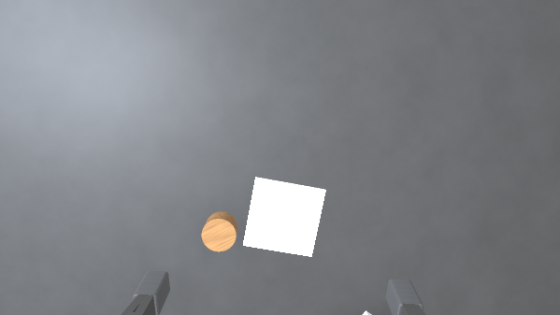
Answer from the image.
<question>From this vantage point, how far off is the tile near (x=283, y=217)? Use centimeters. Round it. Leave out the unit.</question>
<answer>42</answer>
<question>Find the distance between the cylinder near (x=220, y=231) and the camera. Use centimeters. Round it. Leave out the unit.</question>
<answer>40</answer>
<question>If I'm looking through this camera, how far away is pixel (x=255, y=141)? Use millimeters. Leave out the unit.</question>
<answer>412</answer>
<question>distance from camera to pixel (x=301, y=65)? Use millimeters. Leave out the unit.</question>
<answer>403</answer>
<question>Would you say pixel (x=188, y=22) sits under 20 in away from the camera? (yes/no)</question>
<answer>Yes.</answer>
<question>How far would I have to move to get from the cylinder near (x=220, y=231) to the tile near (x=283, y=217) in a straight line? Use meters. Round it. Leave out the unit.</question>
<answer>0.08</answer>
